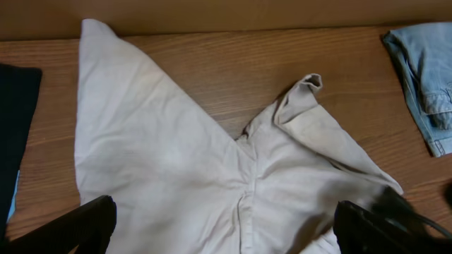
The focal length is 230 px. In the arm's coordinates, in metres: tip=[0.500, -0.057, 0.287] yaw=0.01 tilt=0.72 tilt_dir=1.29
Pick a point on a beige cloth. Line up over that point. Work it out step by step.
Beige cloth: pixel (217, 195)
Going straight down, the gripper lands at: (182, 188)
Error right in the image ≈ 0.056 m
Error up in the image ≈ -0.012 m
Image right, in the arm's axes = (cos(yaw), sin(yaw)) = (cos(0.01), sin(0.01)) = (1.000, 0.010)
Image up, in the arm's axes = (-sin(yaw), cos(yaw)) = (-0.010, 1.000)
Move = error right * image right + error up * image up = 0.056 * (1.000, 0.010) + (-0.012) * (-0.010, 1.000) = (0.056, -0.011) m
Goal = tip + move = (0.500, -0.057) + (0.056, -0.011) = (0.556, -0.068) m
Distance to move = sqrt(0.056^2 + (-0.011)^2) = 0.057 m
Lined up before the move (within 0.02 m)? 0.057 >= 0.02, so no
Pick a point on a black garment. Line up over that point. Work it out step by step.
Black garment: pixel (19, 78)
Going straight down, the gripper lands at: (182, 188)
Error right in the image ≈ -0.249 m
Error up in the image ≈ 0.157 m
Image right, in the arm's axes = (cos(yaw), sin(yaw)) = (cos(0.01), sin(0.01)) = (1.000, 0.010)
Image up, in the arm's axes = (-sin(yaw), cos(yaw)) = (-0.010, 1.000)
Move = error right * image right + error up * image up = -0.249 * (1.000, 0.010) + 0.157 * (-0.010, 1.000) = (-0.251, 0.155) m
Goal = tip + move = (0.500, -0.057) + (-0.251, 0.155) = (0.249, 0.098) m
Distance to move = sqrt((-0.251)^2 + 0.155^2) = 0.295 m
Lined up before the move (within 0.02 m)? 0.295 >= 0.02, so no
